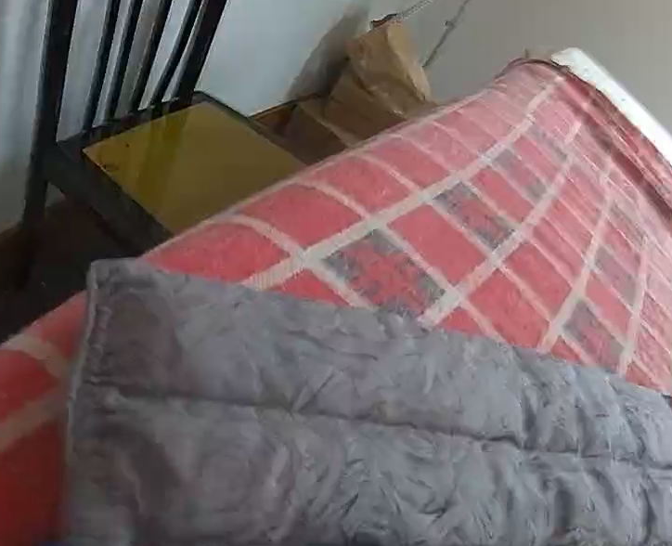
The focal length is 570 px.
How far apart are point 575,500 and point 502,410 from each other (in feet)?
0.145

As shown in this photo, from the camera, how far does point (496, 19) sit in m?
1.666

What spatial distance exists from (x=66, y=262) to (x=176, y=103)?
353 millimetres

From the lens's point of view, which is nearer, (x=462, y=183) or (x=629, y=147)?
(x=462, y=183)

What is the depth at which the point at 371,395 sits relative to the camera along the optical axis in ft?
0.551

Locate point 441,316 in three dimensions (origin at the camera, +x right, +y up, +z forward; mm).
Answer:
(48, -18, 255)

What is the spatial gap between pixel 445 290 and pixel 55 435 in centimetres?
19.0

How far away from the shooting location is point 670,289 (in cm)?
45.1

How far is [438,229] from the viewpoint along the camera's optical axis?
0.304 meters

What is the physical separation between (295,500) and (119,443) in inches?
1.81

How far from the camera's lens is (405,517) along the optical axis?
146mm

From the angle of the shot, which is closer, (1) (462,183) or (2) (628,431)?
(2) (628,431)

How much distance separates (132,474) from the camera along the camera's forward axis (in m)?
0.120

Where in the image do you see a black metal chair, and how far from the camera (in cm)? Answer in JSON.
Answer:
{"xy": [155, 41], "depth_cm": 78.3}

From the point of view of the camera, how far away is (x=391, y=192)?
12.08 inches

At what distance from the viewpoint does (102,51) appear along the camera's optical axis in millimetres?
717

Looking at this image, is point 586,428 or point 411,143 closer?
point 586,428

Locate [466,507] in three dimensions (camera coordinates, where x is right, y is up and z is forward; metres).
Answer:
(0.042, -0.067, 0.159)
